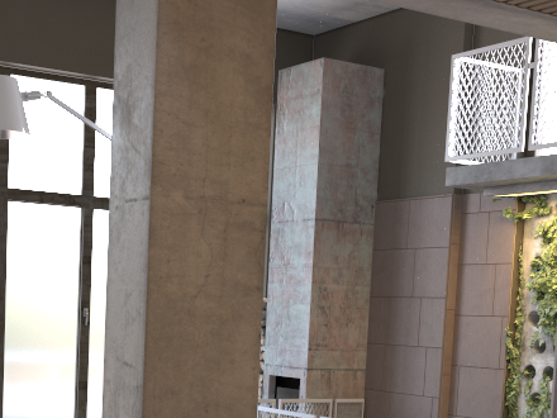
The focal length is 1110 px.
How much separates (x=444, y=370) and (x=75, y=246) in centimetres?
408

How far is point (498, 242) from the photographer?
36.1ft

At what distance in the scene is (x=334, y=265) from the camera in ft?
39.4

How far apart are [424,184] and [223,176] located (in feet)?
25.1

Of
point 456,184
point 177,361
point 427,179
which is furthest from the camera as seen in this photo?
point 427,179

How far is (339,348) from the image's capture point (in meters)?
12.0

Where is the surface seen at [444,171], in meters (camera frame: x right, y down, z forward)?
(1.65, -0.34, 11.57)

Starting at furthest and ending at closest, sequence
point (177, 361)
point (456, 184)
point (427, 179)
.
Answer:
point (427, 179), point (456, 184), point (177, 361)

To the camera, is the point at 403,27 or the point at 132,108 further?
the point at 403,27

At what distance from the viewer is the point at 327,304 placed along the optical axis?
470 inches

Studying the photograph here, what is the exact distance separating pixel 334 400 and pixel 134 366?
7953 mm

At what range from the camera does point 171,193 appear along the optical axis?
4.20 m

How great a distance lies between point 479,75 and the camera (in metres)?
10.7

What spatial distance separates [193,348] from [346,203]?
8006 millimetres

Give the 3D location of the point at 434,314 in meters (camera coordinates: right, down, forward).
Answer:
(1.58, 1.07, 11.42)

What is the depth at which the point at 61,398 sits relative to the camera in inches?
459

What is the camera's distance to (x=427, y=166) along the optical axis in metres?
11.8

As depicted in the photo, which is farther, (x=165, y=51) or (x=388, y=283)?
(x=388, y=283)

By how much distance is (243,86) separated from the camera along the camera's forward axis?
4415 millimetres

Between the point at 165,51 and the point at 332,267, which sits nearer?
the point at 165,51

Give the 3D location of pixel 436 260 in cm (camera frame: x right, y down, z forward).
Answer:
(158, 53, 1150)

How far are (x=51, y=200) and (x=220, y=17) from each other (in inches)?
301

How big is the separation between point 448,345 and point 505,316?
745mm
